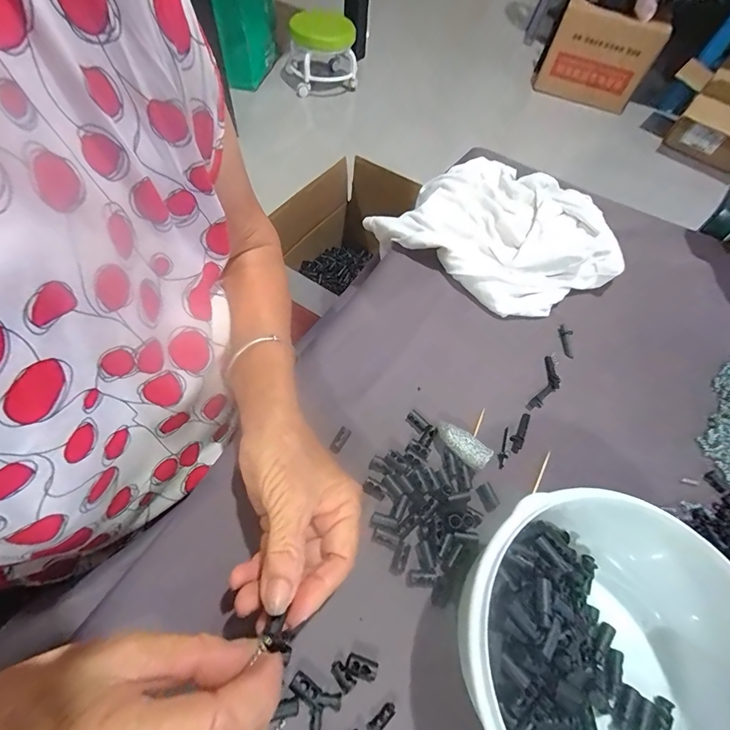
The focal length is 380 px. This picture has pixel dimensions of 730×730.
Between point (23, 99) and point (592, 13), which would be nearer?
point (23, 99)

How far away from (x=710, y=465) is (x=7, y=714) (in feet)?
1.49

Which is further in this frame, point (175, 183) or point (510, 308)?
point (510, 308)

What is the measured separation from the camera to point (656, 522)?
226mm

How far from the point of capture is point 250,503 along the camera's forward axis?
0.27 metres

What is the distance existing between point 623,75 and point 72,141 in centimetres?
202.2

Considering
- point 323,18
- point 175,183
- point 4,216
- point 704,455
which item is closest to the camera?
point 4,216

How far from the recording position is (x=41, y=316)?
173mm

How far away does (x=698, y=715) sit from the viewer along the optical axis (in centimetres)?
23.1

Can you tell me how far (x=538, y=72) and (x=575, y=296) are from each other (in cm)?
185.5

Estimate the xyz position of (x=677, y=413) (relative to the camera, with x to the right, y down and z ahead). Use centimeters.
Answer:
(28.2, 4.3, 34.4)

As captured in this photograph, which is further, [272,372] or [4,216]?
[272,372]

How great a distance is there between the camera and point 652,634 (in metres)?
0.26

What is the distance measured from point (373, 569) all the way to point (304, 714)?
86 millimetres

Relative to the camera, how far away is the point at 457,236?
424 millimetres

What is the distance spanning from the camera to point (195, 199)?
23.7cm

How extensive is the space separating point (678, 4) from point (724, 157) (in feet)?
3.03

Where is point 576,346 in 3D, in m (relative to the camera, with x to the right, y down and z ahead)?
(0.209, -0.018, 0.377)

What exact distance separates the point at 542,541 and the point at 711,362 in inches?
10.84

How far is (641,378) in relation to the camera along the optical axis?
1.191 ft

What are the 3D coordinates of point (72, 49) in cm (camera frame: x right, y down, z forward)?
(-12.2, -13.2, 15.9)

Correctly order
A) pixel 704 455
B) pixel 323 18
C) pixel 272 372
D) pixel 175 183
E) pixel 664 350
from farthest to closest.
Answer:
1. pixel 323 18
2. pixel 664 350
3. pixel 704 455
4. pixel 272 372
5. pixel 175 183

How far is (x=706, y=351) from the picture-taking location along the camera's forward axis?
379 mm
